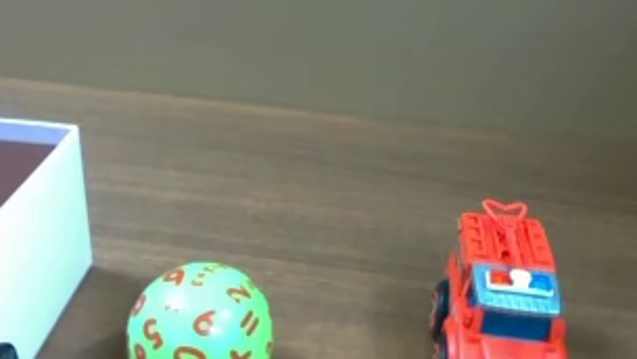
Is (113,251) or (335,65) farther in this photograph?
(335,65)

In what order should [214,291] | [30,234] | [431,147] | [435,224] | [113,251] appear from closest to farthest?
[214,291] → [30,234] → [113,251] → [435,224] → [431,147]

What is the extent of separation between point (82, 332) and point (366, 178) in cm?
23.3

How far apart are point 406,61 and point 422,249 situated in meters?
0.215

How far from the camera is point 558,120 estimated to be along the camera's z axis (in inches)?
23.82

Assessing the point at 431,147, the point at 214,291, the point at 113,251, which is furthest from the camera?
the point at 431,147

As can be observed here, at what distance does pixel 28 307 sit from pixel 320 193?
8.66 inches

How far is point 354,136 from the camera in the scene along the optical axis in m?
0.575

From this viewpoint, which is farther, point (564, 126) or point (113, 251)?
point (564, 126)

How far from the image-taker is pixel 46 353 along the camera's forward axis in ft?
1.139

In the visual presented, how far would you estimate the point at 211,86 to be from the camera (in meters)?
0.627

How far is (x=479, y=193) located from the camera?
0.506 metres

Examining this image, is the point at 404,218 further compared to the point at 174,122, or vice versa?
the point at 174,122

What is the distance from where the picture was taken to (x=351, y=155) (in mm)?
544

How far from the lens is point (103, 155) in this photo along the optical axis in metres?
0.518

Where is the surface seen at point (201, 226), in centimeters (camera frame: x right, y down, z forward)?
(-7.4, 2.9, 44.7)

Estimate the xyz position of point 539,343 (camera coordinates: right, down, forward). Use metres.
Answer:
(0.100, 0.074, 0.304)

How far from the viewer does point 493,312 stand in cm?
29.8

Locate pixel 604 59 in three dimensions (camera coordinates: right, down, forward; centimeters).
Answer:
(25.2, -10.5, 57.2)

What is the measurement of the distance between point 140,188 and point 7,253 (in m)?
0.187

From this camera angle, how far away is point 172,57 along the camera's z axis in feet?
2.026

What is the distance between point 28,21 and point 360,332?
1.434 ft

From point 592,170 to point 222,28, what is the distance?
340 mm
